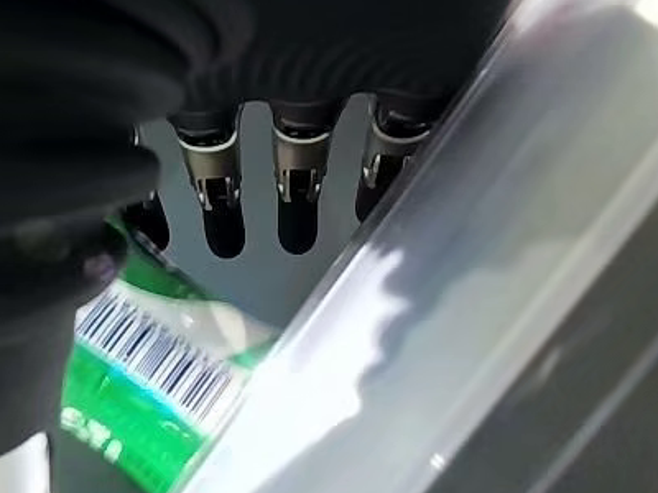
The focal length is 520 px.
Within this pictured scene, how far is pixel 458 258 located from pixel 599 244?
2.2 cm

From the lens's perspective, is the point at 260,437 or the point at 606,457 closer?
the point at 606,457

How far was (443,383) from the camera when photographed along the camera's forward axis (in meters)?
0.095

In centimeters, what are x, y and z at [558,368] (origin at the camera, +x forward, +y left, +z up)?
(8.7, -3.6, -2.0)

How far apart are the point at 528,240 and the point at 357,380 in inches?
1.59

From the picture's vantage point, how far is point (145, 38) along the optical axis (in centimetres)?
5.8

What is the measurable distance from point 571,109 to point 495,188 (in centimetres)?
1.7

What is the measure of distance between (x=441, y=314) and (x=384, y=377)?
0.016 metres

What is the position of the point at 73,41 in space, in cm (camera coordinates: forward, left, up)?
(5.0, 2.4, 1.9)

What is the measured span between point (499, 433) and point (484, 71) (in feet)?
0.237

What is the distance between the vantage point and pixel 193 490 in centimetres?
11.2

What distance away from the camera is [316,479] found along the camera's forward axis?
10.0 cm

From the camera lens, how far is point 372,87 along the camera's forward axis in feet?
0.311

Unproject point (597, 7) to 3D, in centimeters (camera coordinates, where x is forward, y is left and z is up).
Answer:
(10.5, -4.6, 4.1)

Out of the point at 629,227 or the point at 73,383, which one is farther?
the point at 73,383

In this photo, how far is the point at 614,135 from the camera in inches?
3.78

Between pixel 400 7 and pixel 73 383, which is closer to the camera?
pixel 400 7

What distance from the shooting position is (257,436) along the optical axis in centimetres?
11.1

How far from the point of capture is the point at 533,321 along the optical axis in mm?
91

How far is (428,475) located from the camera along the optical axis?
9.1cm

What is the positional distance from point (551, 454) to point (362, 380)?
1.39 inches
